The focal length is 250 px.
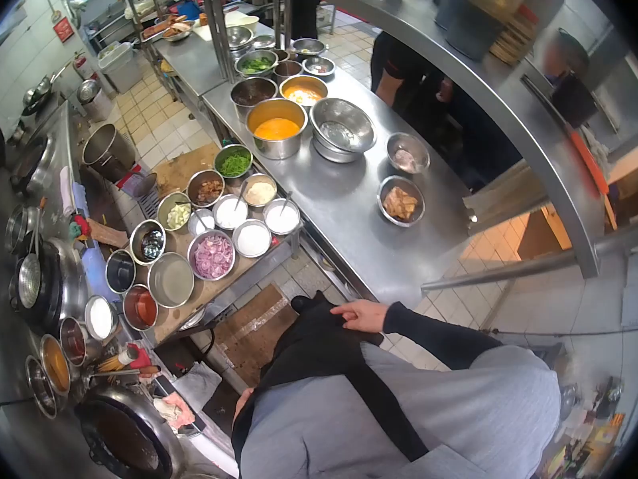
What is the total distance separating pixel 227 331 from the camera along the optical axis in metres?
1.378

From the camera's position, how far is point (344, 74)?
3.808ft

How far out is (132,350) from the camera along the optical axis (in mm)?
608

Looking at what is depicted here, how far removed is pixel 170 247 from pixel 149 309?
26.1cm

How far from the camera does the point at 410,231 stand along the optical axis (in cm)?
80.7

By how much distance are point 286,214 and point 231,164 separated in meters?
0.296

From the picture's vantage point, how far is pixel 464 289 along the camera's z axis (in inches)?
65.96

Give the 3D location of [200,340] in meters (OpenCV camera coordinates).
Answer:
(-0.750, 0.649, 1.339)

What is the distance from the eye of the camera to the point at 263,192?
0.839 meters

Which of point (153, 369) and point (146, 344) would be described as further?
point (146, 344)

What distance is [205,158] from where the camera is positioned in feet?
5.412

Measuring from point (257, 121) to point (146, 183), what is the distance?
115.1 centimetres

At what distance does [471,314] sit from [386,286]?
1.355 m

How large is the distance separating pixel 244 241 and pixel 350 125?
1.804 feet

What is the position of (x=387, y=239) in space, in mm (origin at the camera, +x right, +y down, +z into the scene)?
(225, 1, 785)

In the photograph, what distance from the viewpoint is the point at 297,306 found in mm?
1423

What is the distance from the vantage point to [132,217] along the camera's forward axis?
1435 mm

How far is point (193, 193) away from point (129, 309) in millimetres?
505

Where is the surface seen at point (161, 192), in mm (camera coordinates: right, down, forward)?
(-1215, -364, 1597)
